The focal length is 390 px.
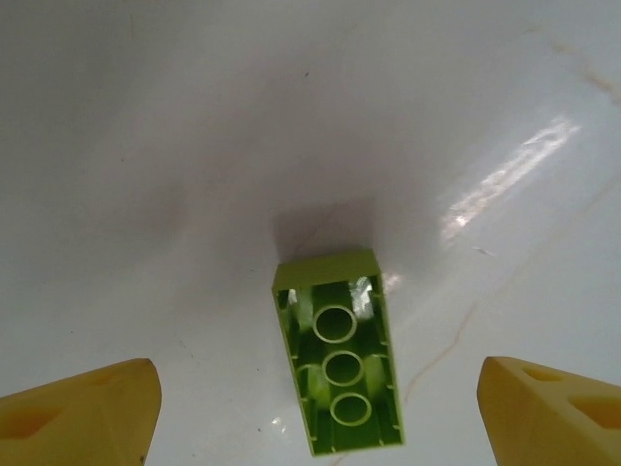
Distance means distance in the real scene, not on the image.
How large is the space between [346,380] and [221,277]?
0.05 metres

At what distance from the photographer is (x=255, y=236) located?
0.432 ft

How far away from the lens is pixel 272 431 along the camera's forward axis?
0.513ft

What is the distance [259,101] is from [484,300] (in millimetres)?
102

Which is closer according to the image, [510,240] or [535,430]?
[535,430]

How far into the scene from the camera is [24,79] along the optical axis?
118 millimetres

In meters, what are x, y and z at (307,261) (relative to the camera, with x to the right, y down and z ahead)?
(-0.001, 0.009, 0.131)

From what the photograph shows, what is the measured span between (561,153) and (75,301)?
17.1 centimetres

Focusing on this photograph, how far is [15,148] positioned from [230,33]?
0.08m

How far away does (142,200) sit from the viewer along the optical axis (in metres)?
0.13

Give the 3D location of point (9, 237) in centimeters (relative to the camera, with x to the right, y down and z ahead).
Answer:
(-10.3, 0.2, 13.3)

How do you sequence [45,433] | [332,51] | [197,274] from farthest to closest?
1. [197,274]
2. [332,51]
3. [45,433]

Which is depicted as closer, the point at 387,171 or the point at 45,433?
the point at 45,433

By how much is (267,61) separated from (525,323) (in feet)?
0.41

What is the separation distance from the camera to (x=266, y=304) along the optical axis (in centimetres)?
13.9

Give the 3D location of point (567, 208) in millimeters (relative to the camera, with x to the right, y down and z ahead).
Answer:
(85, -8, 128)

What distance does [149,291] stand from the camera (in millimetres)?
138

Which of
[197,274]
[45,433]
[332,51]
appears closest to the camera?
[45,433]

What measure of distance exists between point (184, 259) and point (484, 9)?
12.0 centimetres

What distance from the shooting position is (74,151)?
0.12m

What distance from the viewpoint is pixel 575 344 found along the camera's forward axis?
144 mm

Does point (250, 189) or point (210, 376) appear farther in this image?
point (210, 376)

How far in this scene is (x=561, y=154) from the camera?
0.12 meters
